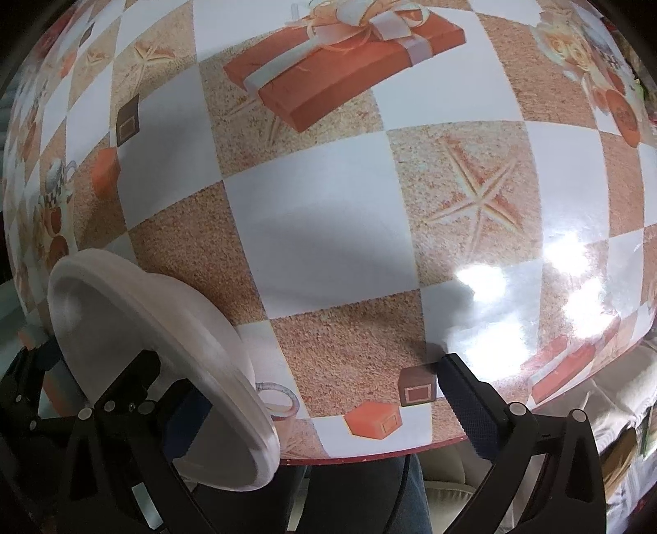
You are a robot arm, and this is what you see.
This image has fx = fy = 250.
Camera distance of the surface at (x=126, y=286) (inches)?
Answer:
2.4 in
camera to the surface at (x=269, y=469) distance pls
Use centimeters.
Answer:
8.7 cm
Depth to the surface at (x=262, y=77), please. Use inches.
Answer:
3.6 in
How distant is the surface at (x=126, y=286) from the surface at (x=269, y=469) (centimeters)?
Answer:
9.4 cm
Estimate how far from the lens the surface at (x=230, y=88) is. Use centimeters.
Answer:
9.4 cm
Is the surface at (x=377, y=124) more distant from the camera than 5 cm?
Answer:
yes
